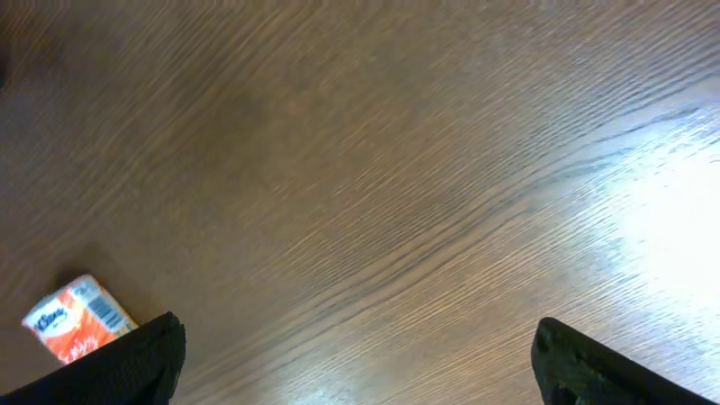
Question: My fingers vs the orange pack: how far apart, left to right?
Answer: left: 8.1 inches

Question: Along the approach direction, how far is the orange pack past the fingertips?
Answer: 5.2 inches

